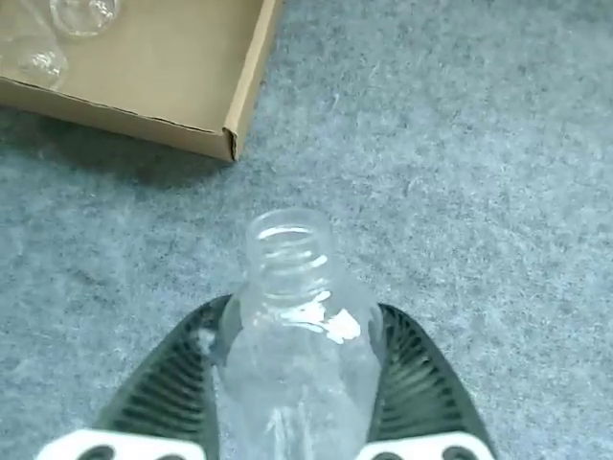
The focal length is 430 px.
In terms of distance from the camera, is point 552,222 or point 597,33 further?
point 597,33

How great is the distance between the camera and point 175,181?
0.23 metres

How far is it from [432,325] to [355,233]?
0.06 meters

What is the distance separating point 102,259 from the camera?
0.704 ft

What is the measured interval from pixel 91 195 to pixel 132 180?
21 mm

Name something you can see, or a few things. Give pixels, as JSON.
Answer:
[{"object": "clear bottle", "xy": [293, 308]}]

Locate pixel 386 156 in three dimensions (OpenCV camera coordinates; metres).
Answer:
(0.039, -0.041, 0.242)

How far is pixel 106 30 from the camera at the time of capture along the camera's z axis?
0.24 m

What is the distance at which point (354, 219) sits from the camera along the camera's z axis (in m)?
0.23

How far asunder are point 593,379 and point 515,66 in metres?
0.18

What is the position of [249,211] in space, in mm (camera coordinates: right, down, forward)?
(-36, -10, 227)

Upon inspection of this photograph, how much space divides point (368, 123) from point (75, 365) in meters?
0.19

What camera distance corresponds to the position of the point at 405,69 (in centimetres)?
25.4

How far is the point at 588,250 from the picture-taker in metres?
0.24

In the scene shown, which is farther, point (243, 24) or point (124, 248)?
point (243, 24)

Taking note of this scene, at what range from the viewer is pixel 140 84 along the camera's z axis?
0.23 metres

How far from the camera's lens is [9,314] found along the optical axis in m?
0.20

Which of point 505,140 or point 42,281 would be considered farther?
point 505,140
